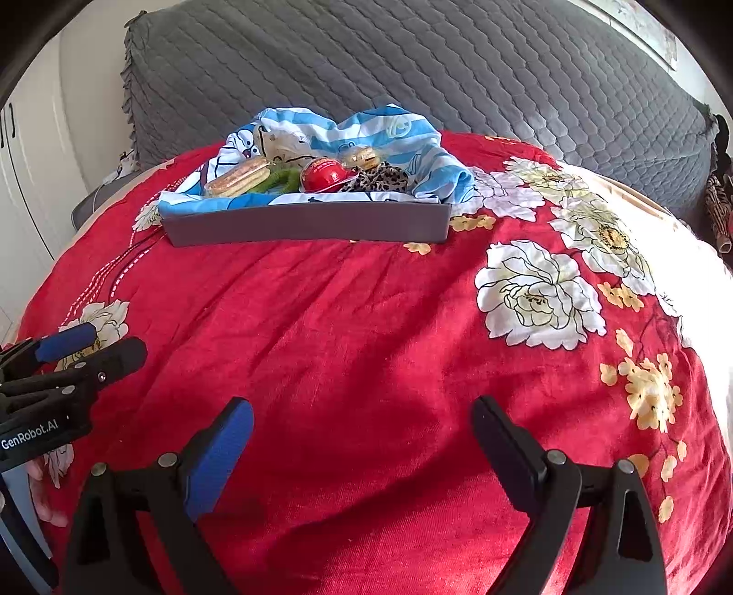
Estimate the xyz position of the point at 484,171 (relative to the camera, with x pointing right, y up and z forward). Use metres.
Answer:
(0.163, 0.202, 0.319)

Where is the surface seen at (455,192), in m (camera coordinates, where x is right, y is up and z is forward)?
(0.070, 0.099, 0.194)

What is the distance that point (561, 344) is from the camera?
13.9cm

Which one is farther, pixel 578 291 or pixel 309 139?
pixel 309 139

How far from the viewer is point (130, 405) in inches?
5.41

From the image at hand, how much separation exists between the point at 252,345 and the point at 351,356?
6.4cm

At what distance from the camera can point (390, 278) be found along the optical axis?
7.79 inches

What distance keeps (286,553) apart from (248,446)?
60 millimetres

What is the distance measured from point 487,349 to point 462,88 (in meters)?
0.637

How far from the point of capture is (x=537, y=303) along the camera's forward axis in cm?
16.3

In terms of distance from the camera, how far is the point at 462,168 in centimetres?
18.2

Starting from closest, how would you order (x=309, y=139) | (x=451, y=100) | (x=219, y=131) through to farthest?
(x=309, y=139) < (x=451, y=100) < (x=219, y=131)

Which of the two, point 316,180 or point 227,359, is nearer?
point 227,359

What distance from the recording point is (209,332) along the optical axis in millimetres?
166

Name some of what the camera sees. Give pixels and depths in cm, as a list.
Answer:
- red bedspread [367,321]: 17.2 cm
- wrapped cake [238,177]: 26.2 cm
- red snack pack [323,176]: 24.1 cm
- grey tray [307,227]: 23.1 cm
- leopard scrunchie [380,177]: 25.0 cm

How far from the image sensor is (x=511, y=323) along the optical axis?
15.8cm

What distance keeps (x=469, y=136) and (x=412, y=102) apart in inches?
7.58

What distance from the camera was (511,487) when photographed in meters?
0.069
